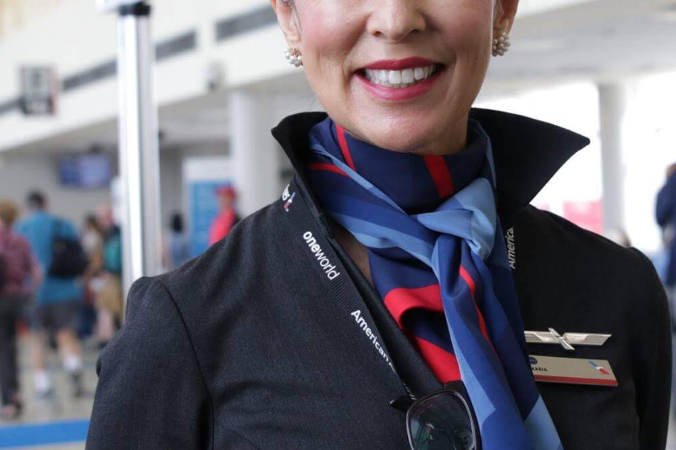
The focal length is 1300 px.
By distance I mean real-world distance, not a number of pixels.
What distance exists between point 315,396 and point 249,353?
0.07m

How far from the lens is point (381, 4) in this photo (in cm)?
117

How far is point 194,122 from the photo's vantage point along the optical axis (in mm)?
22875

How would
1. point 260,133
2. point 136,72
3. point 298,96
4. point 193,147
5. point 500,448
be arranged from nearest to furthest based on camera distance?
point 500,448, point 298,96, point 136,72, point 260,133, point 193,147

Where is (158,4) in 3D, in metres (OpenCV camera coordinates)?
(-2.54, -3.13, 18.42)

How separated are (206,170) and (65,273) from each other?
5462mm

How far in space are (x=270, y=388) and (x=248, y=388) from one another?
19 mm

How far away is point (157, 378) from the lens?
45.6 inches

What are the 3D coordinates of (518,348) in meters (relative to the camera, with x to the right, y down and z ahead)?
(0.17, 0.11, 1.19)

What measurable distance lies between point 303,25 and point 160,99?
61.0ft

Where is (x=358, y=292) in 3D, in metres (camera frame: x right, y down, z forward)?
(0.02, 0.06, 1.19)

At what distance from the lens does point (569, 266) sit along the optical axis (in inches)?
52.7

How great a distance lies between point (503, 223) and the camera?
1.32 m

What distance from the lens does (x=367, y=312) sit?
3.87ft

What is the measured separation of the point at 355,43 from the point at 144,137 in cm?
196

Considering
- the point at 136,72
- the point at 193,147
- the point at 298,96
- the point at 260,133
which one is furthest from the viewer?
the point at 193,147

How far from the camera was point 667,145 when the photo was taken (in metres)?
19.2

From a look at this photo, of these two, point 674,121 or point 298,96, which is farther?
point 674,121

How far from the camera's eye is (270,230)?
1259mm

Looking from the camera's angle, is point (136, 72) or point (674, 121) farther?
point (674, 121)

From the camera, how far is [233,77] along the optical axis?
16.8m

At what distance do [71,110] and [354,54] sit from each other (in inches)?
852
